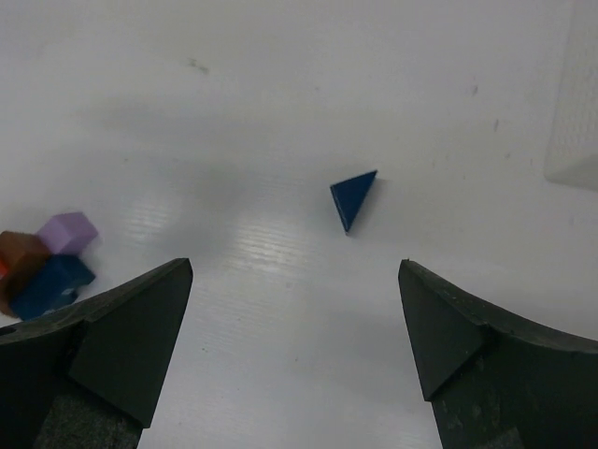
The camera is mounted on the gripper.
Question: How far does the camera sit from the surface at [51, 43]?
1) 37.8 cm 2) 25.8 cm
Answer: 1

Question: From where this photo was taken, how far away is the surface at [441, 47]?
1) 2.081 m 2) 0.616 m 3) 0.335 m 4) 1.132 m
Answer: 3

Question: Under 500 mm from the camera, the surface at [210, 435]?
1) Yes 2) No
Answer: 1

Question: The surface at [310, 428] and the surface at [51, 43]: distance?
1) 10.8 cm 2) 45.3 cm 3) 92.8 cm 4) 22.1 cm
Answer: 2

